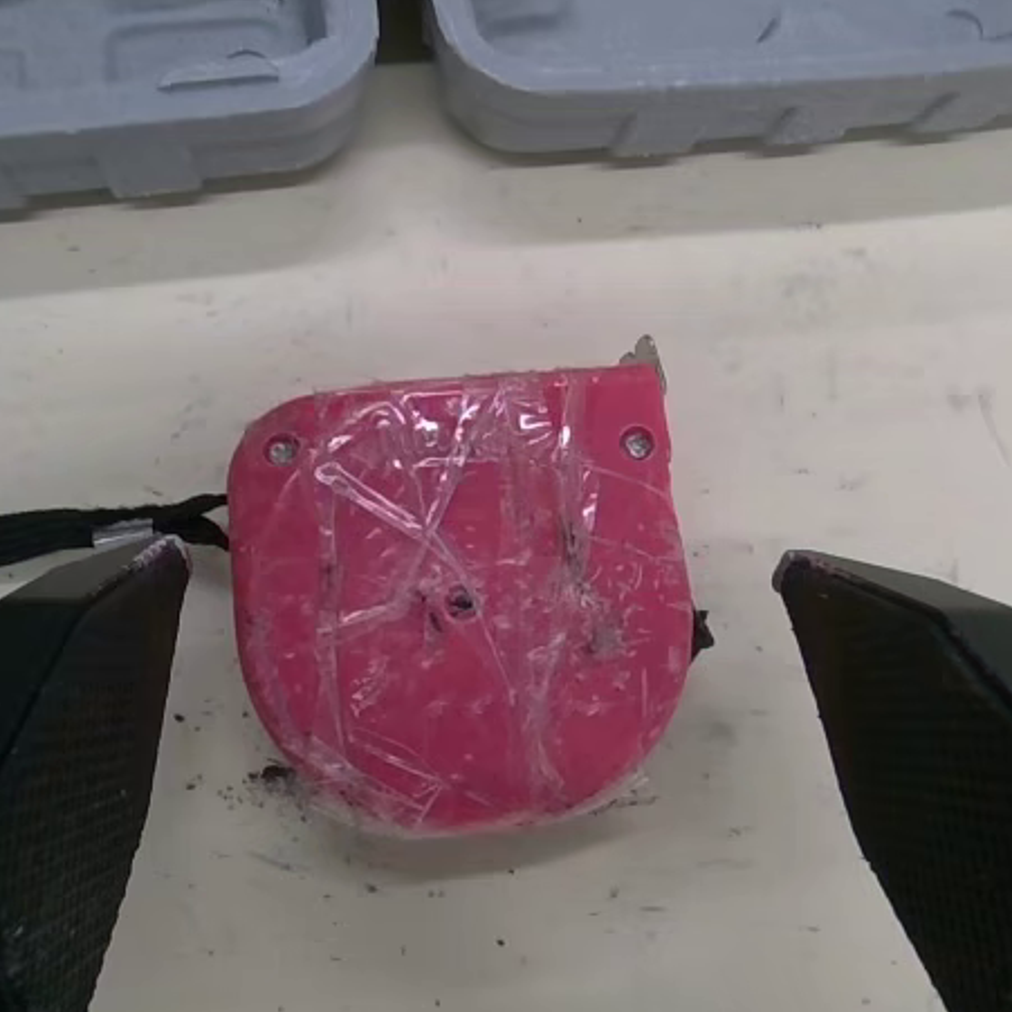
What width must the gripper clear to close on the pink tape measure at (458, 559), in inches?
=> Something like 2 inches.
